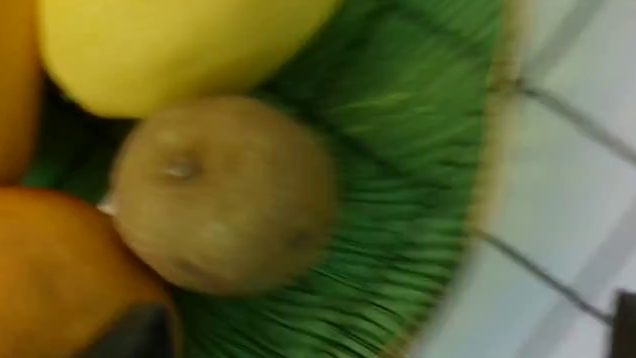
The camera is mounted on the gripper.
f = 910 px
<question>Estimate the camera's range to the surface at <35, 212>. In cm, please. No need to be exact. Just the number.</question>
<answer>21</answer>
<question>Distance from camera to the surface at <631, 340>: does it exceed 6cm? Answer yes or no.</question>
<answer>Yes</answer>
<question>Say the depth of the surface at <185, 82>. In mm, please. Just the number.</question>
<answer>213</answer>
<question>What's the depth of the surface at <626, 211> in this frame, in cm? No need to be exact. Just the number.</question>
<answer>25</answer>
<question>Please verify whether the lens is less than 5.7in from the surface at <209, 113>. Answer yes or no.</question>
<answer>No</answer>
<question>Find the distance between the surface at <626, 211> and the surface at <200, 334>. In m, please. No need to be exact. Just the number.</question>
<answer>0.12</answer>
